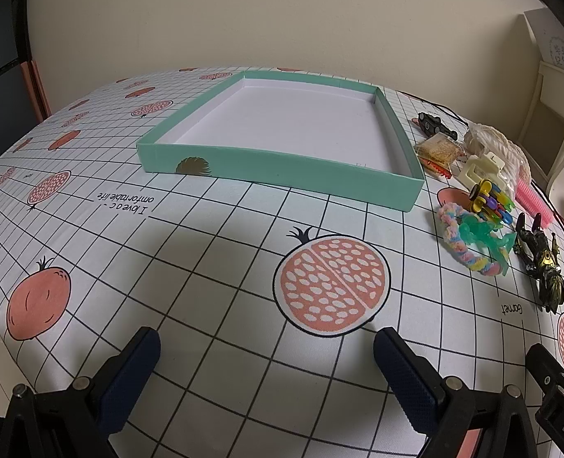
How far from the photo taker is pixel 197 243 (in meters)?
0.161

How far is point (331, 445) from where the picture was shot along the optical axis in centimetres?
8.0

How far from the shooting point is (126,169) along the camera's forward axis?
0.229m

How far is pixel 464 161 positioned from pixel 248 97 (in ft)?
1.109

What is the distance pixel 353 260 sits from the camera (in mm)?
155

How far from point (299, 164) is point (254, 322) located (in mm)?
119

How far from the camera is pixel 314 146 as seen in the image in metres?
0.255

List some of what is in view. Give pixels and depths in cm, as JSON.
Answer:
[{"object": "desk", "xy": [225, 263], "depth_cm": 15.1}, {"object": "tray", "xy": [398, 140], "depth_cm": 25.1}]

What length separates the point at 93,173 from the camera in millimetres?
231

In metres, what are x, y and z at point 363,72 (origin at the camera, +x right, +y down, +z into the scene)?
(0.252, -0.479, 0.629)

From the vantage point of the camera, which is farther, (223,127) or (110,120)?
(110,120)

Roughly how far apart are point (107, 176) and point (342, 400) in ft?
0.948

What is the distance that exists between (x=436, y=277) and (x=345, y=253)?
6.9 cm

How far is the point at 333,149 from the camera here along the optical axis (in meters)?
0.252

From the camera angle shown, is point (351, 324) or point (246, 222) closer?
point (351, 324)

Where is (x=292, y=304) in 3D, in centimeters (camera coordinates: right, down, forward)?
(0.6, 4.1, 13.2)

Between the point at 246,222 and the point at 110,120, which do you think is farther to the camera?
the point at 110,120

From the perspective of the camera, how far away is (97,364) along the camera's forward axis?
0.318ft
